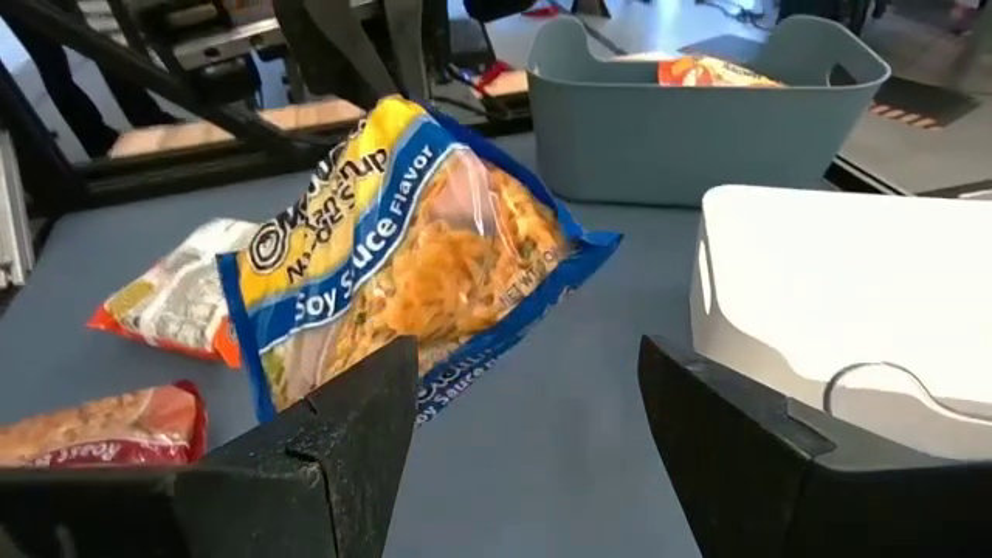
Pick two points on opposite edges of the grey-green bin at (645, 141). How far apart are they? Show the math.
True size ~ 24.7 cm
Opposite edges: (532, 112), (865, 110)
Size in pixels = sqrt((865 - 532)**2 + (112 - 110)**2) = 333 px
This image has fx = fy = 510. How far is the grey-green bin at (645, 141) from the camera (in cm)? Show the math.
Distance from the camera = focal length * true size / size in pixels = 510 * 24.7 / 333 = 37.8 cm
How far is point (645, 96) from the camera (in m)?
0.370
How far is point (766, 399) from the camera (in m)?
0.075
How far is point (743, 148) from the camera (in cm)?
39.2
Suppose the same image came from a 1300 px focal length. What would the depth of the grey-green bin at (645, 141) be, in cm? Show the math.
Distance from the camera = focal length * true size / size in pixels = 1300 * 24.7 / 333 = 96.4 cm
